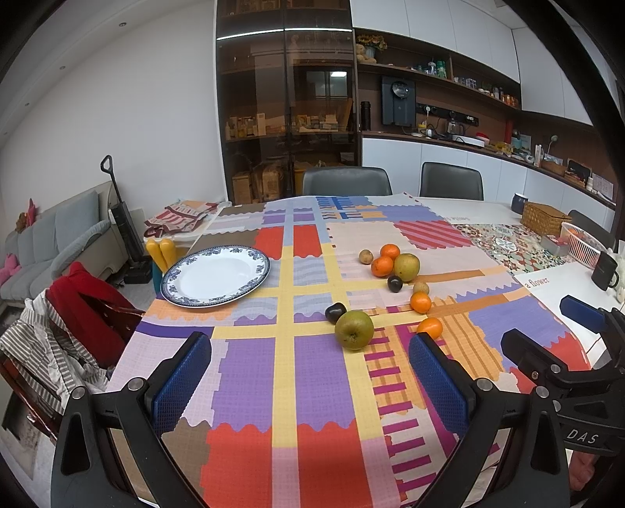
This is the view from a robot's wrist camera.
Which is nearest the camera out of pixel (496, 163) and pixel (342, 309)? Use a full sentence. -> Depth-wise, of pixel (496, 163) and pixel (342, 309), the nearer is pixel (342, 309).
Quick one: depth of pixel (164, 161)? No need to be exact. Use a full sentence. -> In camera coordinates, pixel (164, 161) has a depth of 1.49 m.
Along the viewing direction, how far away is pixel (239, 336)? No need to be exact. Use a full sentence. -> The estimated depth of pixel (239, 336) from the camera is 0.31 m.
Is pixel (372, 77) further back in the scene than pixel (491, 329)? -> Yes.
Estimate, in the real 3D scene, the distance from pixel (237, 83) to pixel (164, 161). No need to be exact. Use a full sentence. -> The distance of pixel (237, 83) from pixel (164, 161) is about 0.84 m.
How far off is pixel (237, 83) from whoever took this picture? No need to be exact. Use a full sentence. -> The camera depth at pixel (237, 83) is 1.12 m.
